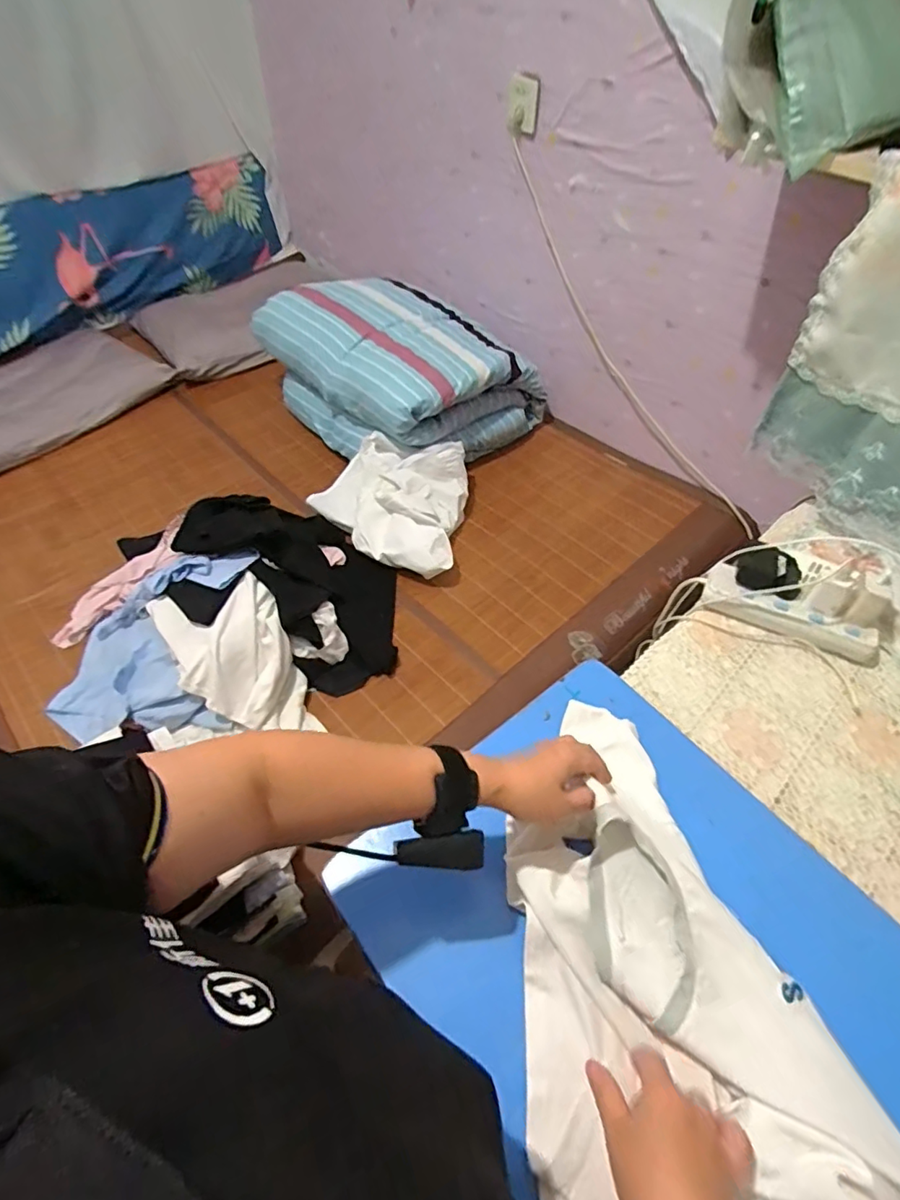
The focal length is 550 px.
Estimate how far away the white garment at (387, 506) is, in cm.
125.8
